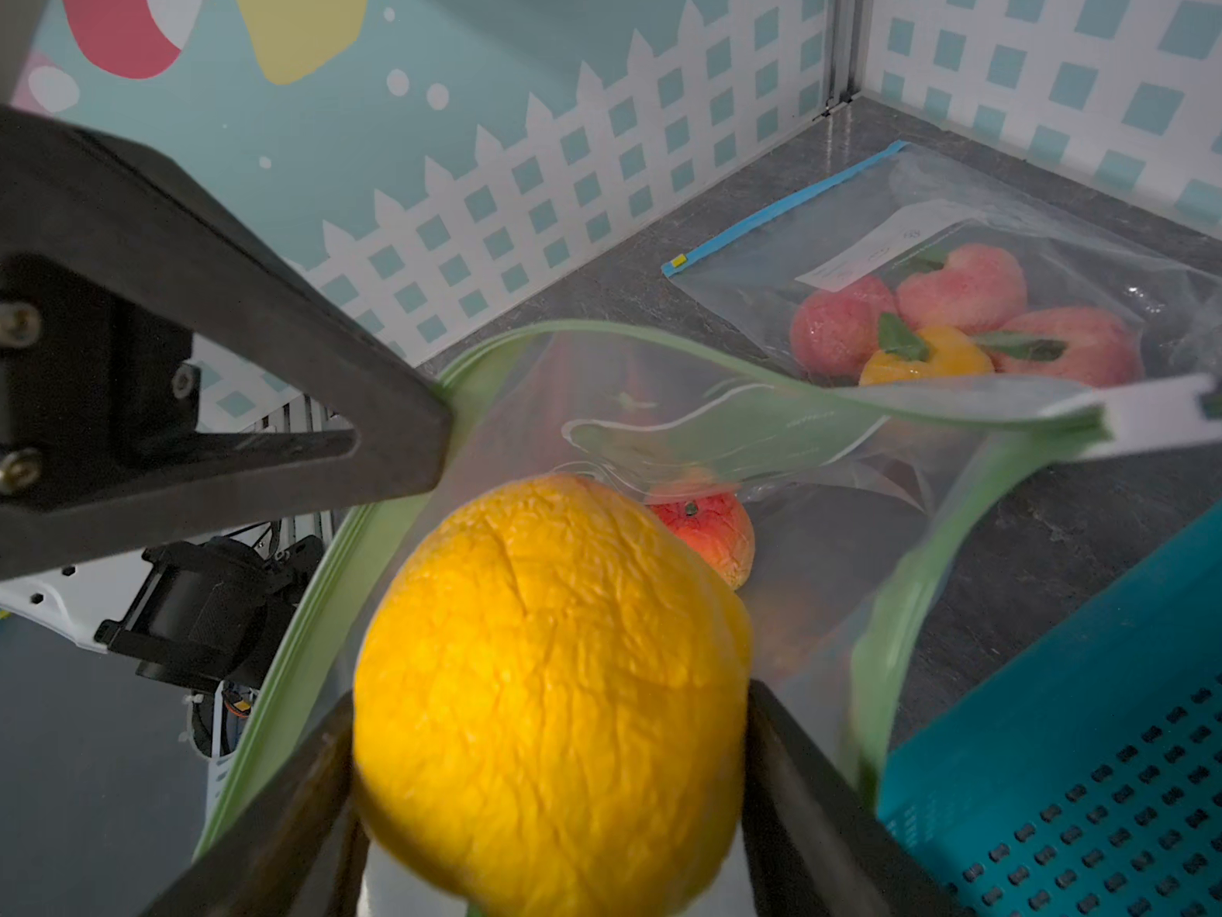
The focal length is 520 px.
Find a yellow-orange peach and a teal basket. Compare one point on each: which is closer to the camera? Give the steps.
Yellow-orange peach: at (545, 671), depth ≈ 7.2 cm
Teal basket: at (1146, 714), depth ≈ 25.5 cm
Compare the depths: 7.2 < 25.5
Closer to the camera: yellow-orange peach
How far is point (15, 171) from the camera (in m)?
0.069
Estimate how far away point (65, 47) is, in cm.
38.2
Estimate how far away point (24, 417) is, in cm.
8.0
